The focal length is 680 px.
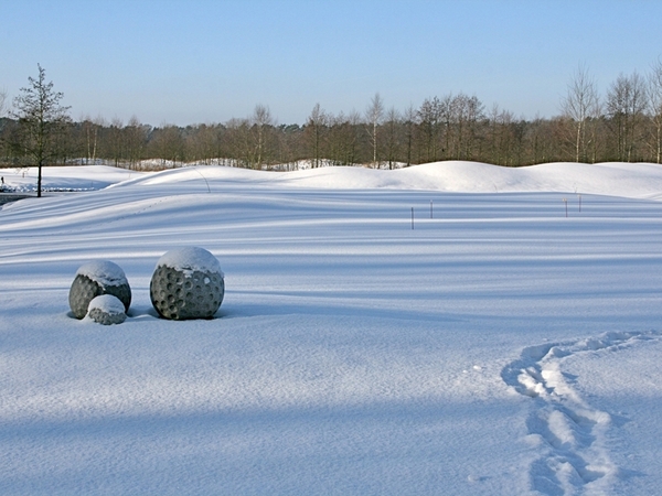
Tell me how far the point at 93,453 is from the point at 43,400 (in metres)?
1.03

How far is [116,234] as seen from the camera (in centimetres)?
1736

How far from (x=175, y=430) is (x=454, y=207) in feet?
62.6

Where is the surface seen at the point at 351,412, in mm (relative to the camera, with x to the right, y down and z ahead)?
(132, 1065, 4375)

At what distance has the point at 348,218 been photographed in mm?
19547

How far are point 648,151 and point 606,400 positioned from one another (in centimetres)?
5327

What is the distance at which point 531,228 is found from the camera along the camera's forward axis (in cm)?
1684

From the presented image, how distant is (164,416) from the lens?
431cm

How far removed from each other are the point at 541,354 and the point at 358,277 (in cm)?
429

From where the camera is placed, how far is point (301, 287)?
878cm

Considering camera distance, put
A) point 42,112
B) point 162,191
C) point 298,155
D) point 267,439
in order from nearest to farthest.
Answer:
point 267,439
point 162,191
point 42,112
point 298,155

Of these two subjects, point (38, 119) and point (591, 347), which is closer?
point (591, 347)

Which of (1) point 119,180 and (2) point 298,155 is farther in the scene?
(2) point 298,155

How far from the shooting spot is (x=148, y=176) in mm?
41375

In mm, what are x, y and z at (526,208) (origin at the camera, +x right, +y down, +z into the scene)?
(6403, -1281, 22156)

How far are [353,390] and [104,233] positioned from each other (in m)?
14.7

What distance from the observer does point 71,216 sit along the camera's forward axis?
22.0m

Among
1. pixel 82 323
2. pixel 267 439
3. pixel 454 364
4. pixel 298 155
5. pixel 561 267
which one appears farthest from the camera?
pixel 298 155

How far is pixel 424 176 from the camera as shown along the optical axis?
34625 millimetres

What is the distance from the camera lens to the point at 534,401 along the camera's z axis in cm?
456

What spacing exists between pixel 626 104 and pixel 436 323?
5185 cm

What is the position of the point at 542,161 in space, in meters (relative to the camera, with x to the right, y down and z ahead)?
(16.22, -6.65, 52.03)

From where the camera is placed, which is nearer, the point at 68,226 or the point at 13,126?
the point at 68,226
